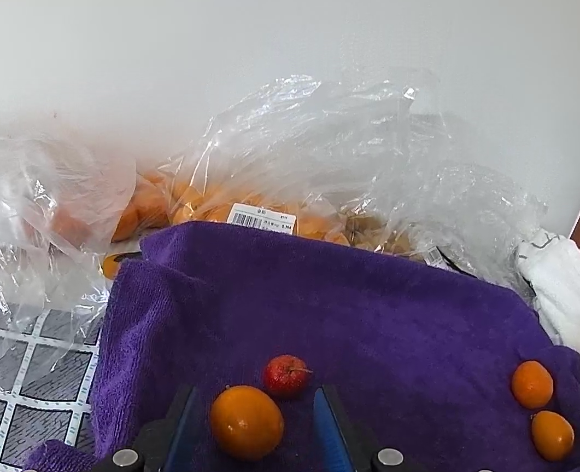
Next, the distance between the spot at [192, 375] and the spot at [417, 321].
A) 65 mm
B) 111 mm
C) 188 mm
C
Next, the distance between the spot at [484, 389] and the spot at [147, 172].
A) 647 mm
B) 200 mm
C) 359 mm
C
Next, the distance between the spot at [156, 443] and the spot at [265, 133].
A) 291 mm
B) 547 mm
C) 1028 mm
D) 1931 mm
A
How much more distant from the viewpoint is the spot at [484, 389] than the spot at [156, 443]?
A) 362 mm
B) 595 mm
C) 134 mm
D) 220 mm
C
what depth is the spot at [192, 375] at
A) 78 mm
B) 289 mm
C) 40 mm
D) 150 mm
D
